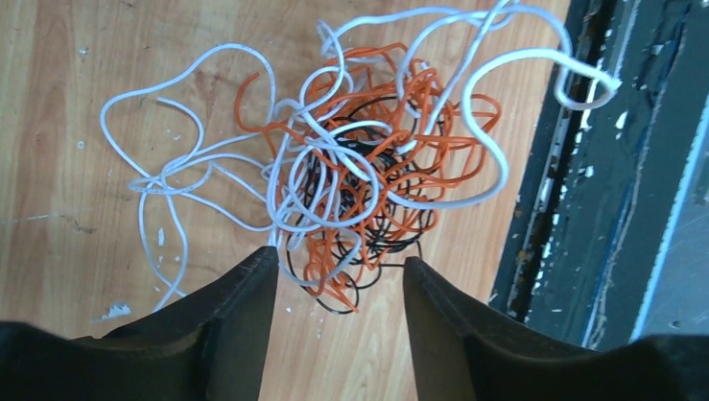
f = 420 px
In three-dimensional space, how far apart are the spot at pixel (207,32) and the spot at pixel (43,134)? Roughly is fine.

8 cm.

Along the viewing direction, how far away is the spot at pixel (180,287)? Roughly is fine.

21 cm.

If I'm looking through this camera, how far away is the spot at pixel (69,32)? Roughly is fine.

17 cm.

